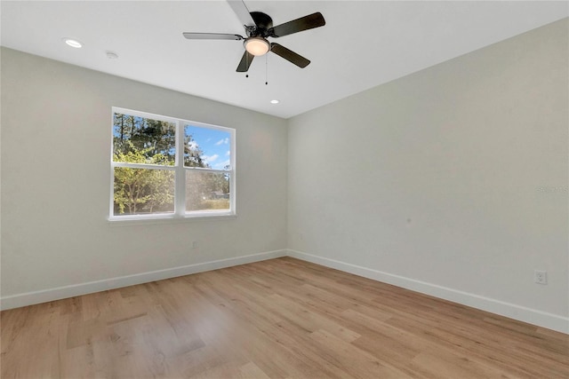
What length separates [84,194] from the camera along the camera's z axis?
3.05 metres

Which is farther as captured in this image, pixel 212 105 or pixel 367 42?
pixel 212 105

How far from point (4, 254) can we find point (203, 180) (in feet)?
7.67

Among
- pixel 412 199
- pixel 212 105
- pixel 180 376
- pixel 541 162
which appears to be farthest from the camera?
pixel 212 105

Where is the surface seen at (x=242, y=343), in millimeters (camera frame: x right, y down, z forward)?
(-343, 1249, 2021)

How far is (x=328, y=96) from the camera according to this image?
13.1ft

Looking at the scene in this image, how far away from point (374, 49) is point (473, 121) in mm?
1333

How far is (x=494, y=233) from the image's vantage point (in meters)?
2.56

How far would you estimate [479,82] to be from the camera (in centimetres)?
268

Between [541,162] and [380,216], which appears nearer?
[541,162]

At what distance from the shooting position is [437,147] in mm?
2994

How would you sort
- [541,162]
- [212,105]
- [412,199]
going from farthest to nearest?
[212,105] → [412,199] → [541,162]

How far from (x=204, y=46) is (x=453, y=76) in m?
2.79

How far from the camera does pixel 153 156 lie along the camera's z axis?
3629 mm

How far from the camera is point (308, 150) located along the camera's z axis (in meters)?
4.71

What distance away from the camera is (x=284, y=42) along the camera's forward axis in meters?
2.57

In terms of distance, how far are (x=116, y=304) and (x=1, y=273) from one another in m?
1.19

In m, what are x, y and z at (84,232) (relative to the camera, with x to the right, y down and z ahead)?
(-2.44, 0.52, 3.04)

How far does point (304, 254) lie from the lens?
4.67 metres

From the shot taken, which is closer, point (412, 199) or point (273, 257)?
point (412, 199)

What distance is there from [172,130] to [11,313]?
2.73 metres

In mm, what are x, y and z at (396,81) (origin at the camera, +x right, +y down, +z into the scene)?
(1521, -1467, 3367)

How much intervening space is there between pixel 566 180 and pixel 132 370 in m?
3.80
